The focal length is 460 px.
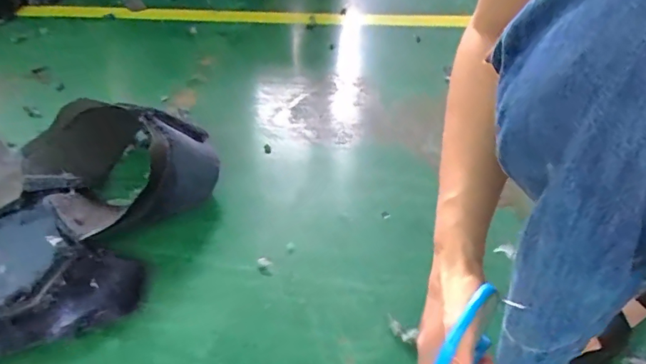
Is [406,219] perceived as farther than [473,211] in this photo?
Yes

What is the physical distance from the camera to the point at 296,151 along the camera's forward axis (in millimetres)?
705

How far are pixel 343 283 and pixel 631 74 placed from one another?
40.0 centimetres

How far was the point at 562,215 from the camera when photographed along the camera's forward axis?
217 millimetres

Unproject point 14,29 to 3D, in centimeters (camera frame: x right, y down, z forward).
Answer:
(-64.6, -31.9, 96.1)

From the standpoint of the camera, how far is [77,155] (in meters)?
0.649

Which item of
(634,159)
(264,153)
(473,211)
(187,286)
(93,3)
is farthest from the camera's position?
(93,3)

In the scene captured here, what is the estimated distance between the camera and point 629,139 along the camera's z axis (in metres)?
0.178

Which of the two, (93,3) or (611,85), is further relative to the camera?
(93,3)

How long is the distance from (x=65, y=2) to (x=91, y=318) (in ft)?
2.722

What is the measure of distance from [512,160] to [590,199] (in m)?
0.047

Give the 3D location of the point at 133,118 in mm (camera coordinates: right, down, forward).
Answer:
(-273, -91, 660)

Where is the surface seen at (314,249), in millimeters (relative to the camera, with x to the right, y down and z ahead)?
(-10, 83, 567)

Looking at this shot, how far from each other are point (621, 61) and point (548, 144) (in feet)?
0.146

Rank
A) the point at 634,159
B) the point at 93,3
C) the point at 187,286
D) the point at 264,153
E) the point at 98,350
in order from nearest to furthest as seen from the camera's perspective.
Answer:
the point at 634,159 → the point at 98,350 → the point at 187,286 → the point at 264,153 → the point at 93,3

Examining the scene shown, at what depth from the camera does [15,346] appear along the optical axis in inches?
18.68

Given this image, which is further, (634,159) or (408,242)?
(408,242)

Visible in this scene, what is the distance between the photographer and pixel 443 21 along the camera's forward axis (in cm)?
88.7

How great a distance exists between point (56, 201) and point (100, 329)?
172mm

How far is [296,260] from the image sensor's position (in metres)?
0.555

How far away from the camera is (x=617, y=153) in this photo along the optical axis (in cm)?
18.4

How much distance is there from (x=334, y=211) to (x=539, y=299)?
381mm

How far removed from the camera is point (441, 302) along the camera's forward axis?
35.3cm
